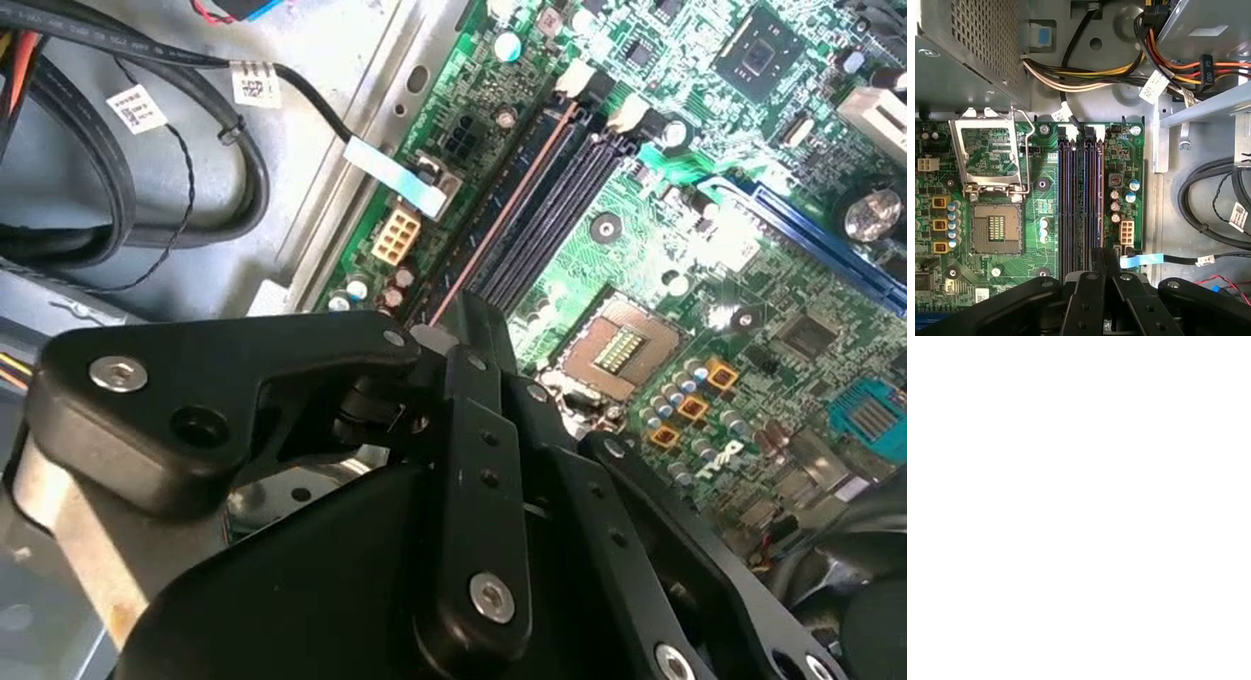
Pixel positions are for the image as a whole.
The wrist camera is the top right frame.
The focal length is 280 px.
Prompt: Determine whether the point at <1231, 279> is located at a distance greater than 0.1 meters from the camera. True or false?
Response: true

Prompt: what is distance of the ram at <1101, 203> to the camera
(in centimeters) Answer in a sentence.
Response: The ram at <1101, 203> lies at roughly 20.8 centimeters from the camera.

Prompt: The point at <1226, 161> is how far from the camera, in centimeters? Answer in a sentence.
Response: The range from the camera to the point at <1226, 161> is 21.9 centimeters.

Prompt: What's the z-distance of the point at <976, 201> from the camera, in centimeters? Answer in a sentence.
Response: The range from the camera to the point at <976, 201> is 22.2 centimeters.

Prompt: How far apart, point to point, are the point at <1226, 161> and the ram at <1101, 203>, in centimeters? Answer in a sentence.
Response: The distance separating the point at <1226, 161> and the ram at <1101, 203> is roughly 10.6 centimeters.

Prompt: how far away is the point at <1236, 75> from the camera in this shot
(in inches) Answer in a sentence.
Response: The distance from the camera to the point at <1236, 75> is 8.6 inches.

